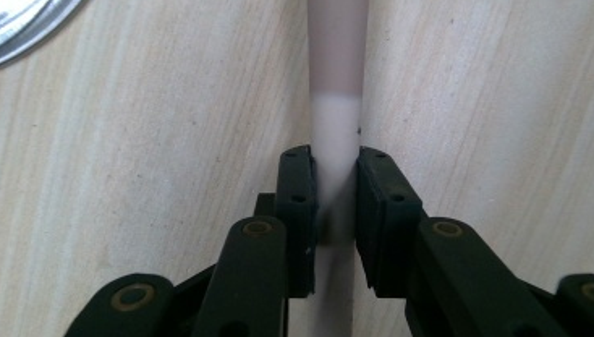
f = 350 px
Of the point at (462, 68) and the pale handle at (337, 62), which one is farther from the camera? Answer in a sentence.
The point at (462, 68) is farther.
When you look at this photo, can you tell me which of the two, the point at (329, 75) or the point at (305, 41), is positioned farther away from the camera that took it? Answer in a sentence.
The point at (305, 41) is further away.
I need to know: is the point at (55, 110) over 0.16 m from the camera?
Nope.
In this picture, how far from the camera is the point at (151, 52)? Answer in a sentence.
Its depth is about 0.116 m.
